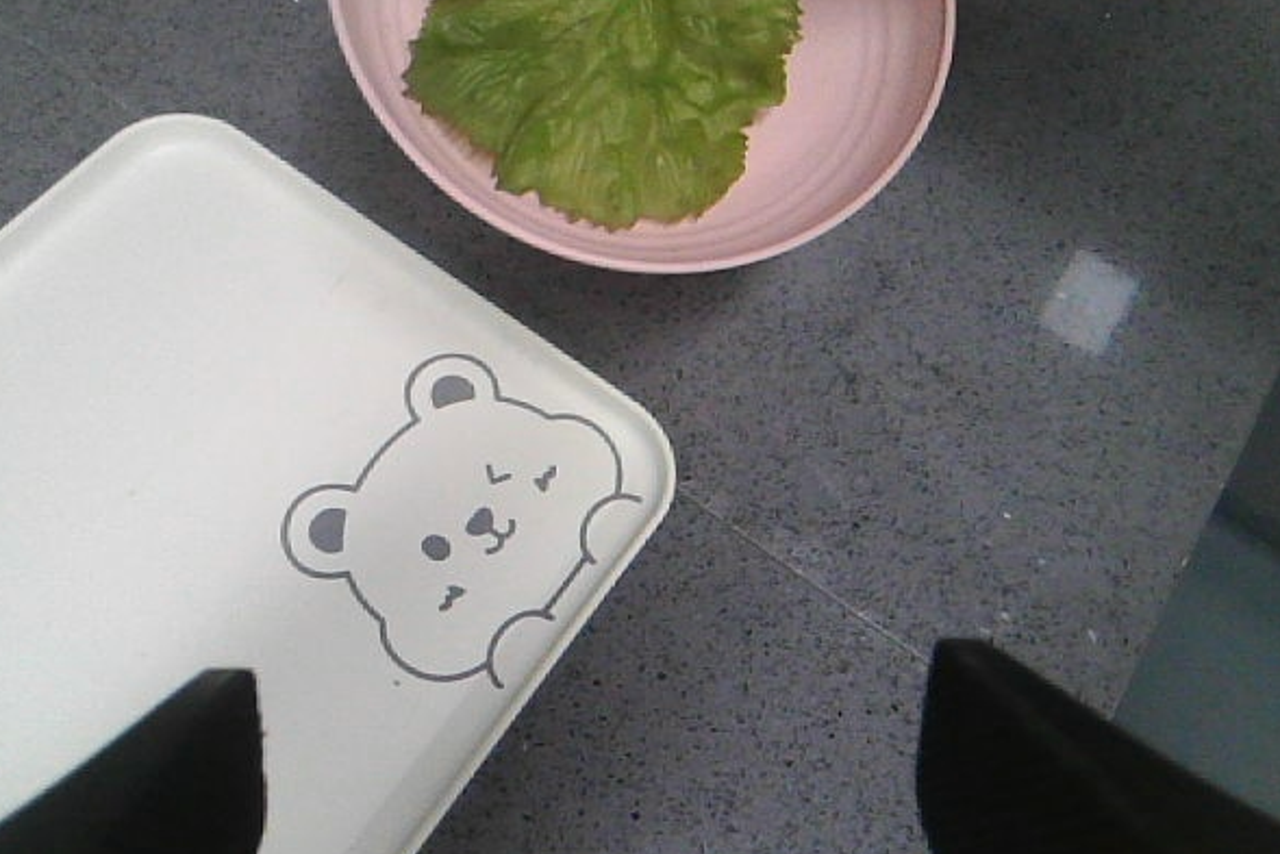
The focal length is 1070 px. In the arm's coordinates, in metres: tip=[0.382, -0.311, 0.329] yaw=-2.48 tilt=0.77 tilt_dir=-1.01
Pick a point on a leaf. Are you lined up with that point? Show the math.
Leaf: pixel (611, 77)
Where the gripper would land if it went straight down: (491, 832)
Gap right in the picture ≈ 0.033 m
Gap up in the picture ≈ 0.261 m
Picture right, in the arm's axes = (cos(yaw), sin(yaw)) = (cos(-2.48), sin(-2.48)) = (-0.789, -0.614)
Picture up, in the arm's axes = (-sin(yaw), cos(yaw)) = (0.614, -0.789)
Move = gap right · picture right + gap up · picture up = 0.033 · (-0.789, -0.614) + 0.261 · (0.614, -0.789) = (0.134, -0.226) m
New position = tip + move = (0.382, -0.311) + (0.134, -0.226) = (0.516, -0.537) m
Distance to move = √(0.134² + (-0.226)²) = 0.263 m
Lined up (within 0.02 m)? 0.263 ≥ 0.02, so no
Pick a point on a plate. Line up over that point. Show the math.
Plate: pixel (829, 174)
Where the gripper would land if it went straight down: (491, 832)
Gap right in the picture ≈ 0.121 m
Gap up in the picture ≈ 0.240 m
Picture right, in the arm's axes = (cos(yaw), sin(yaw)) = (cos(-2.48), sin(-2.48)) = (-0.789, -0.614)
Picture up, in the arm's axes = (-sin(yaw), cos(yaw)) = (0.614, -0.789)
Move = gap right · picture right + gap up · picture up = 0.121 · (-0.789, -0.614) + 0.240 · (0.614, -0.789) = (0.052, -0.264) m
New position = tip + move = (0.382, -0.311) + (0.052, -0.264) = (0.434, -0.575) m
Distance to move = √(0.052² + (-0.264)²) = 0.269 m
Lined up already (within 0.02 m)? 0.269 ≥ 0.02, so no
